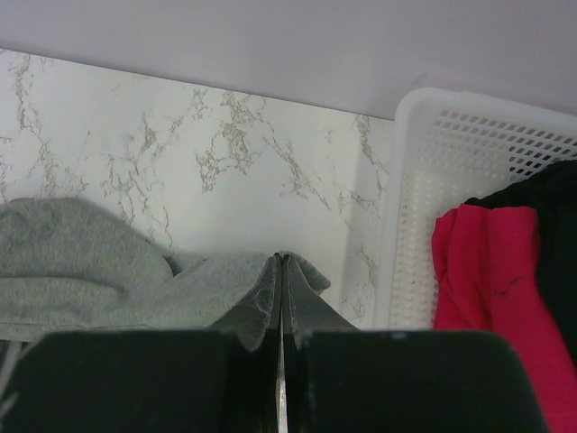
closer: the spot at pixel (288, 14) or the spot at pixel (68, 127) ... spot at pixel (288, 14)
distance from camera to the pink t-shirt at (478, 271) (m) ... 0.365
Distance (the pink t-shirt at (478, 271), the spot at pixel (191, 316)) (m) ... 0.296
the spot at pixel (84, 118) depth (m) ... 0.417
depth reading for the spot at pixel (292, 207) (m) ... 0.407
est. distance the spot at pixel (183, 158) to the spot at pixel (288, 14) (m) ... 0.193
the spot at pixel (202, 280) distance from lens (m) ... 0.359
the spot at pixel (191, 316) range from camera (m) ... 0.343
